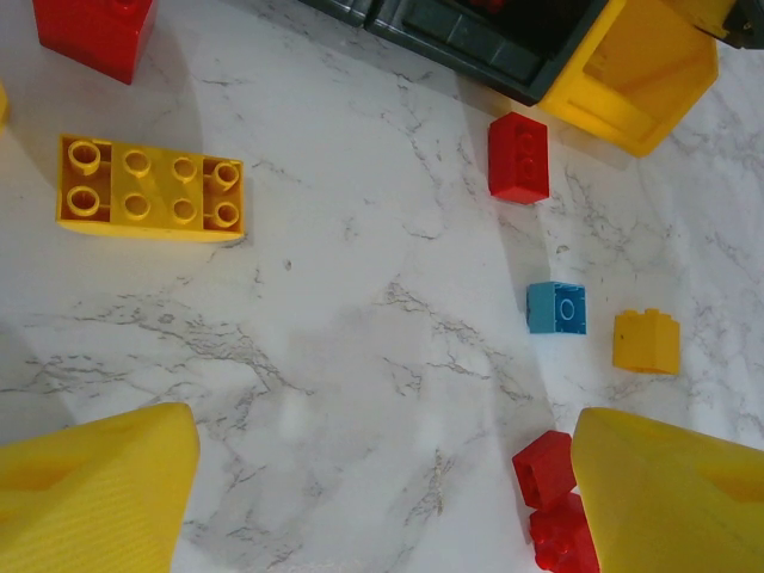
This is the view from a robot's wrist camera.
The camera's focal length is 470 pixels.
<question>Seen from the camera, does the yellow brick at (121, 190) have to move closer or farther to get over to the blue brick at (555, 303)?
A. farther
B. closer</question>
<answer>A.</answer>
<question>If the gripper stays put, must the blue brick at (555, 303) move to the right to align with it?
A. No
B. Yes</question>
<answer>A.</answer>
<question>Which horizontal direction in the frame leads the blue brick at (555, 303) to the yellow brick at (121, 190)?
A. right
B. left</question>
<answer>B.</answer>
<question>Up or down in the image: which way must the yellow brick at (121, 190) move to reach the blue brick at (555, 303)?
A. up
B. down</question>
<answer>B.</answer>
